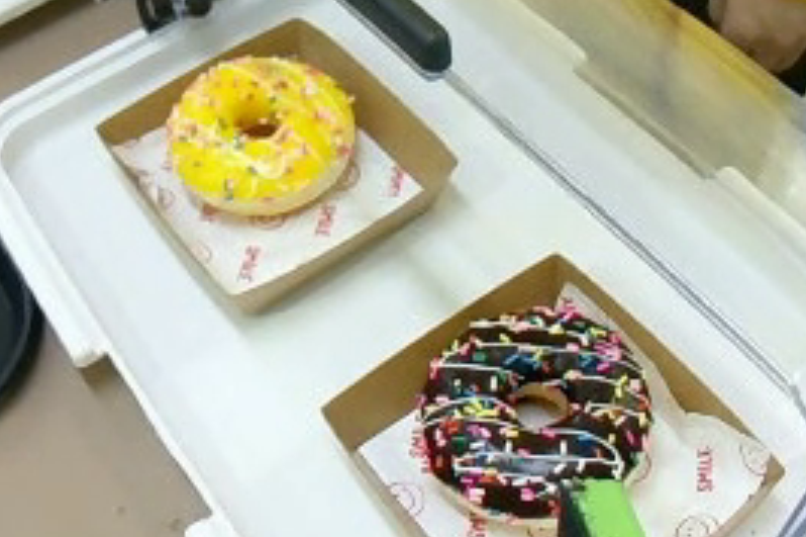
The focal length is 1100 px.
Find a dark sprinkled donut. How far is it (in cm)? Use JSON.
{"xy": [556, 356], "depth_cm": 45.7}
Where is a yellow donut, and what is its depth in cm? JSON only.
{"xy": [259, 128], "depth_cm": 57.4}
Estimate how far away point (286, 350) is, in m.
0.516
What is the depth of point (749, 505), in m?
0.419
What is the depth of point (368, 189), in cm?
56.6
